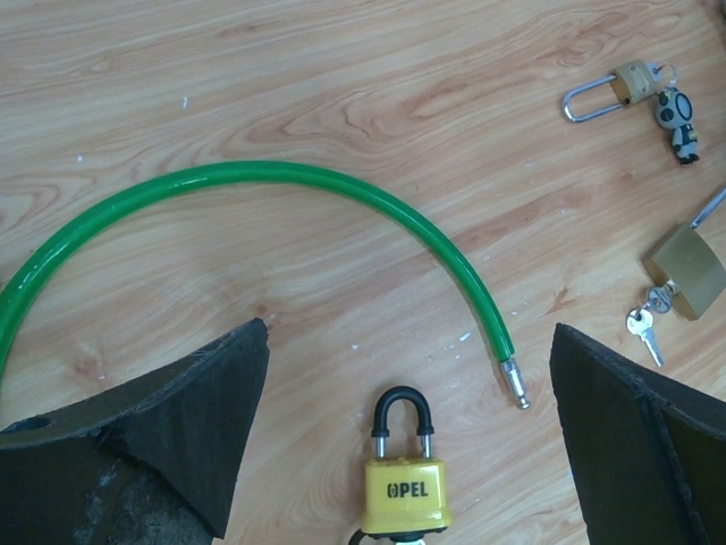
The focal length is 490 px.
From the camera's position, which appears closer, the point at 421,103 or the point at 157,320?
the point at 157,320

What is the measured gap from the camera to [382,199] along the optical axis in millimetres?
301

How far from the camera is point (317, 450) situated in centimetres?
28.3

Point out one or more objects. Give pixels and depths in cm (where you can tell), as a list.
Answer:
- yellow padlock (405, 494): 26.0 cm
- green cable (262, 175)

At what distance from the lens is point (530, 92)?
341 mm

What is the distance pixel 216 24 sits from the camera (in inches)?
12.14

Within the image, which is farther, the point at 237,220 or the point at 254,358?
the point at 237,220

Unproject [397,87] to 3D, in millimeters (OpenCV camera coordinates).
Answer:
(23, -122, 324)

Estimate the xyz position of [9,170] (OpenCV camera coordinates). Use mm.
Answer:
(-186, -54, 278)

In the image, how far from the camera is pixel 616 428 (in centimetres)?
9.7

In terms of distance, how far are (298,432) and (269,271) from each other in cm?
9.3

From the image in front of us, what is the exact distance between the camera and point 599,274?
33.0cm

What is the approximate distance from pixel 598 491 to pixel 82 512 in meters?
0.10

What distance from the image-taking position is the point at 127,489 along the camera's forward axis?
0.08m

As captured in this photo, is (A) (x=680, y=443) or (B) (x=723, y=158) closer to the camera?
(A) (x=680, y=443)

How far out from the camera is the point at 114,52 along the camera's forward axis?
11.64 inches

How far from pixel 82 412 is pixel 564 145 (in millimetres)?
338

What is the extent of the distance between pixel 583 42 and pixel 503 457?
0.31m
